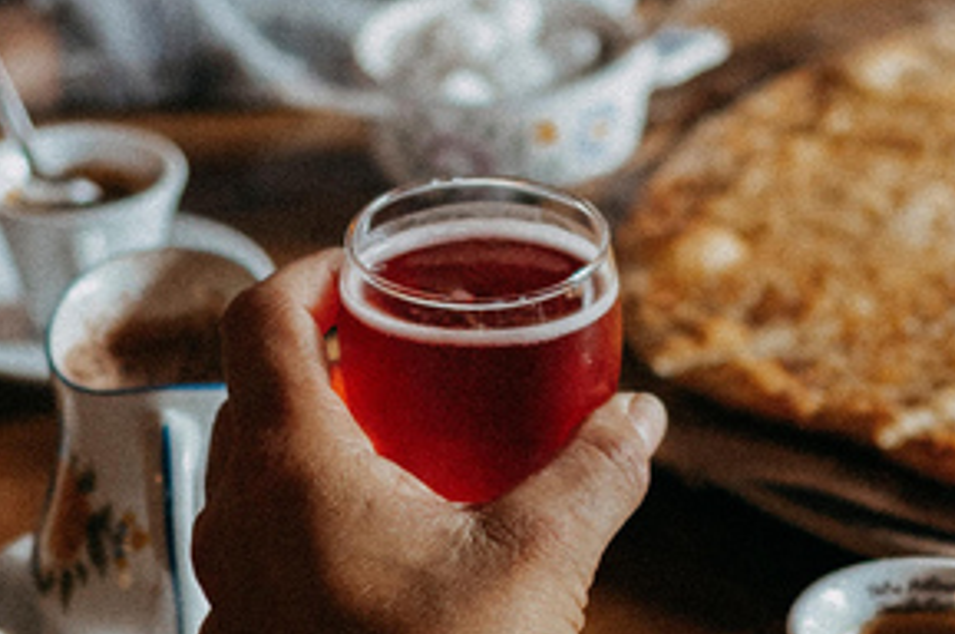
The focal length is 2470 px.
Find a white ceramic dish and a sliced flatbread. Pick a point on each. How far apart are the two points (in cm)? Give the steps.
White ceramic dish: pixel (517, 120), depth: about 83.3 cm
Sliced flatbread: pixel (920, 282), depth: about 80.6 cm
Offset in the image plane: about 14.4 cm
Depth offset = 83.3 - 80.6 = 2.7 cm
Distance = sqrt(offset in the image plane^2 + depth offset^2) = sqrt(14.4^2 + 2.7^2) = 14.7 cm
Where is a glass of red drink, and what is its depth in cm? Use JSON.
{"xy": [477, 338], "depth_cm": 56.2}
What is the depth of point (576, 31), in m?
0.881
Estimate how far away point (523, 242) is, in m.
0.600
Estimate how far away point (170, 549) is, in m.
0.613
